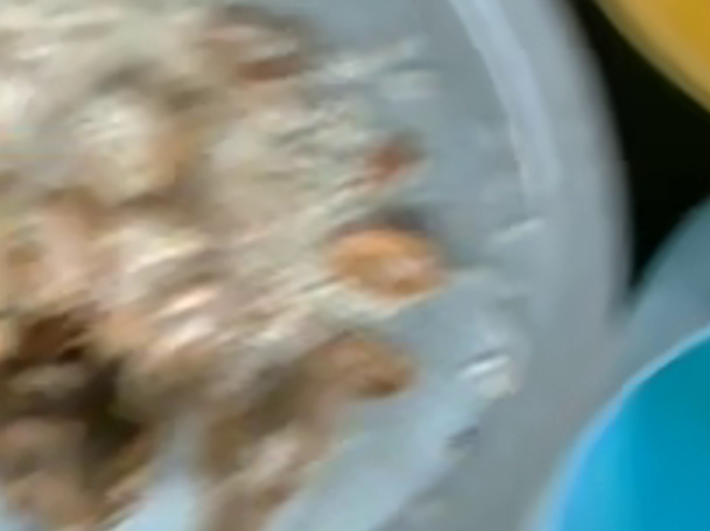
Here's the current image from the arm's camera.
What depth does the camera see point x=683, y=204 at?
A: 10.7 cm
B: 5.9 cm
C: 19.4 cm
C: 19.4 cm
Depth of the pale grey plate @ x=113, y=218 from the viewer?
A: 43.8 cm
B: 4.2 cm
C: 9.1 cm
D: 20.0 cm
D: 20.0 cm
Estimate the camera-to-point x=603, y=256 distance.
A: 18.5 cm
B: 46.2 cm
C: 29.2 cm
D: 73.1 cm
A: 18.5 cm
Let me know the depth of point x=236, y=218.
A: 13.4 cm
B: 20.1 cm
B: 20.1 cm
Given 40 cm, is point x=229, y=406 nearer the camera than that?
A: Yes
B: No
A: Yes
